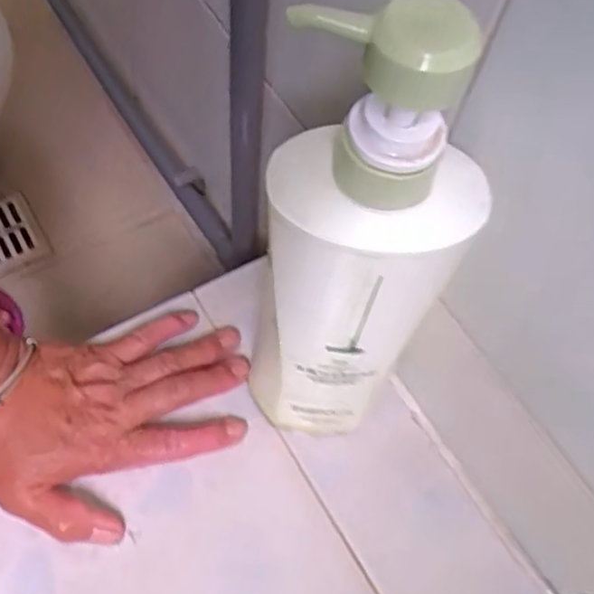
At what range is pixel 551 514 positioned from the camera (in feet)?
1.133

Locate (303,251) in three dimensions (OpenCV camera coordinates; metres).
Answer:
(0.002, -0.017, 0.241)

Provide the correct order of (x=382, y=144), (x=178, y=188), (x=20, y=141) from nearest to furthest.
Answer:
1. (x=382, y=144)
2. (x=178, y=188)
3. (x=20, y=141)

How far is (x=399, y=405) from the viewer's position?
421mm

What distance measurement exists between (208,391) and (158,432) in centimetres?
3.8

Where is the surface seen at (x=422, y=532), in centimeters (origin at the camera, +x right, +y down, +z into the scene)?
(7.4, 13.8, 38.1)

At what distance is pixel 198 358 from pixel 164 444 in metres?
0.057

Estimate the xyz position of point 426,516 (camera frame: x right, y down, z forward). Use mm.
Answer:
(76, 130, 385)

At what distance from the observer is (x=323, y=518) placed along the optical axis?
0.386 meters

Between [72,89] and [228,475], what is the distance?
1.627 ft

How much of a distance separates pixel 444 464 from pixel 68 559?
22.9cm

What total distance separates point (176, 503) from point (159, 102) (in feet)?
1.321

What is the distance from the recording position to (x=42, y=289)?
2.146ft

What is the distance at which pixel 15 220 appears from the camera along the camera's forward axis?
67.4cm

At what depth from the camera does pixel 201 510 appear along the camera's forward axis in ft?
1.250

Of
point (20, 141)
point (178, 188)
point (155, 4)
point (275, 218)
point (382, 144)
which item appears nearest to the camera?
point (382, 144)

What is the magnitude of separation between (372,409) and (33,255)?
417 millimetres

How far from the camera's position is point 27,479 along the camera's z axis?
35.2 centimetres

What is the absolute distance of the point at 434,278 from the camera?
252 mm

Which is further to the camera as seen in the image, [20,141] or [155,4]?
[20,141]

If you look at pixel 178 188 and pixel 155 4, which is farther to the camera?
pixel 178 188

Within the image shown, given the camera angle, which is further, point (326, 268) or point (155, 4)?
point (155, 4)

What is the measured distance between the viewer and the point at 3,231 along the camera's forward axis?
668mm
